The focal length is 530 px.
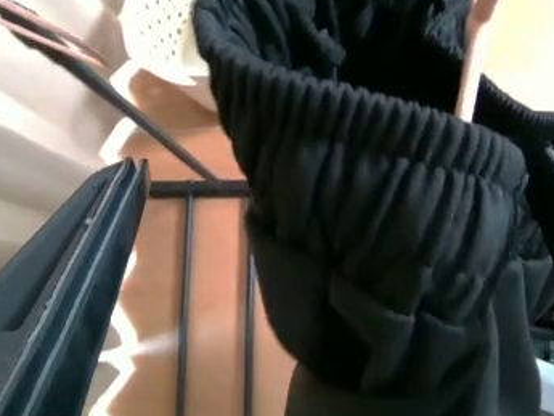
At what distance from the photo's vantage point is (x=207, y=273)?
51.63 inches

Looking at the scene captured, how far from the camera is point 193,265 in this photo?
1324 millimetres

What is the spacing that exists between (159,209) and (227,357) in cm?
41.3

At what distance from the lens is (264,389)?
48.42 inches

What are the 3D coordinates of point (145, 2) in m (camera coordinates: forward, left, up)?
(1.200, 0.303, 0.475)

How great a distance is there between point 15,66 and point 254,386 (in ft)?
2.798

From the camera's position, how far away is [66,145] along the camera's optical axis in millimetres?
1137

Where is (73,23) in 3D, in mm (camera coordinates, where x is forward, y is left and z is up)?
(1170, 456, 414)

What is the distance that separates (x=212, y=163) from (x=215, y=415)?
2.022 ft

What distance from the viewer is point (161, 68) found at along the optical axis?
108.6 centimetres

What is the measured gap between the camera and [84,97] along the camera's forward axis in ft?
4.043

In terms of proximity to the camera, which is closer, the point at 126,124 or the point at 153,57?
the point at 153,57

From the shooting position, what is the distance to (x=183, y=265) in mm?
1323

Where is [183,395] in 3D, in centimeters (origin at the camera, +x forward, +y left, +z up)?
(125.6, 22.1, -44.6)

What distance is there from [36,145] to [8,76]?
150 millimetres

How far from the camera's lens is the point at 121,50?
55.74 inches

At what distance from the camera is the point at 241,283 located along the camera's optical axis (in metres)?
1.287

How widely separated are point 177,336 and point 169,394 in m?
0.136

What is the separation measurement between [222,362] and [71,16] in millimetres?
864
